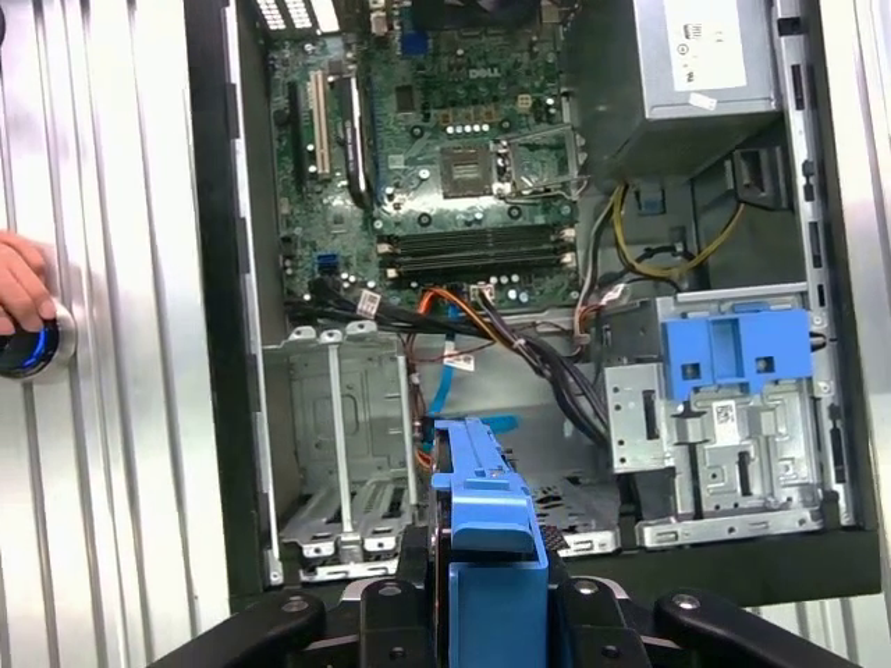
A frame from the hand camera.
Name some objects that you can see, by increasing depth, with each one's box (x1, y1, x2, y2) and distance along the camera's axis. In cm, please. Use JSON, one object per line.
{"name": "blue plastic latch bracket", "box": [663, 303, 813, 401], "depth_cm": 30.6}
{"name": "metal power supply", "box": [565, 0, 781, 178], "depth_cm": 32.2}
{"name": "yellow cable", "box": [611, 185, 745, 278], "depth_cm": 44.4}
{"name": "green motherboard", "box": [270, 10, 585, 309], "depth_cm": 45.9}

